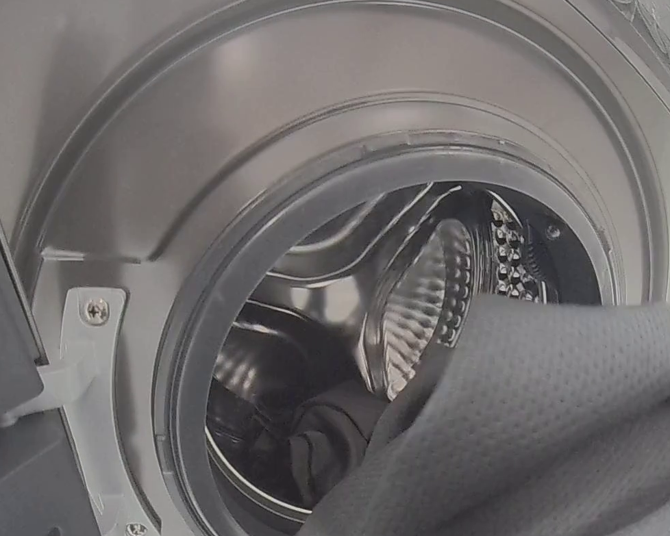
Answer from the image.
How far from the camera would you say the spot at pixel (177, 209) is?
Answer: It's roughly 13.7 centimetres from the lens.
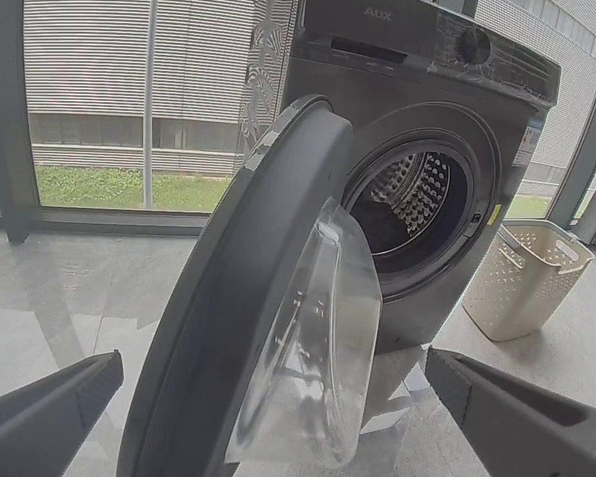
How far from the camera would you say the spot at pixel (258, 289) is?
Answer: It's roughly 14.4 centimetres from the lens.
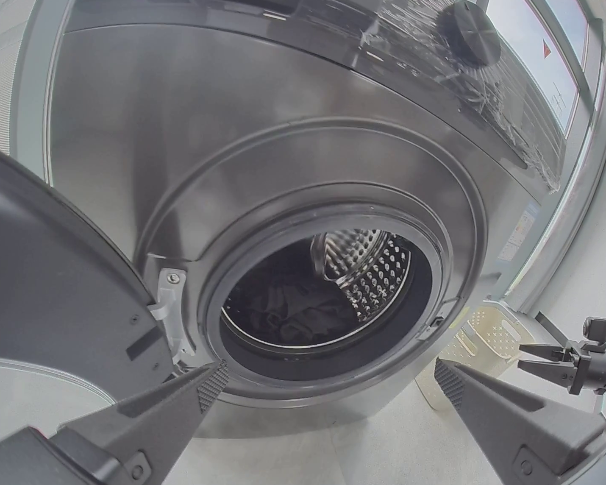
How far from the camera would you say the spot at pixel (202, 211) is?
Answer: It's roughly 15.7 centimetres from the lens.
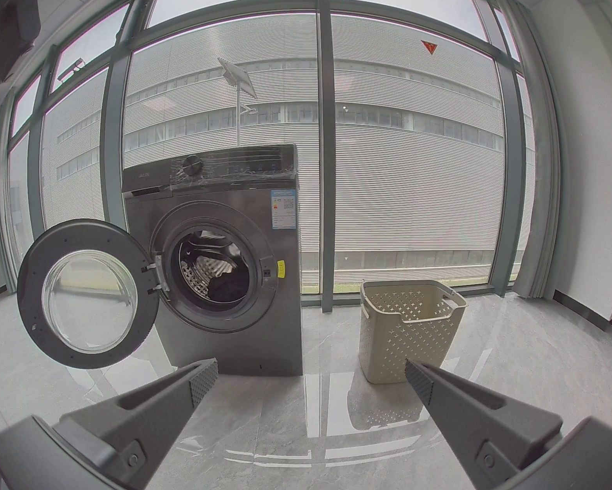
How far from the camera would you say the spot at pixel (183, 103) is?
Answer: It's roughly 103.3 centimetres from the lens.
